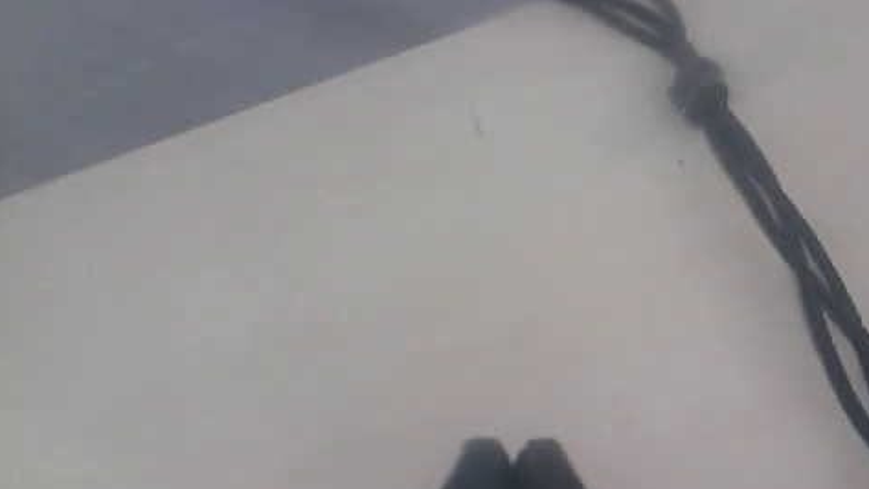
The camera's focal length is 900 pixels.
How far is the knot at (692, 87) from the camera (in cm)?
51.9
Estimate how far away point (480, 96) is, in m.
0.542
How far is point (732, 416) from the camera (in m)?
0.401
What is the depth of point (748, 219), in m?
0.463
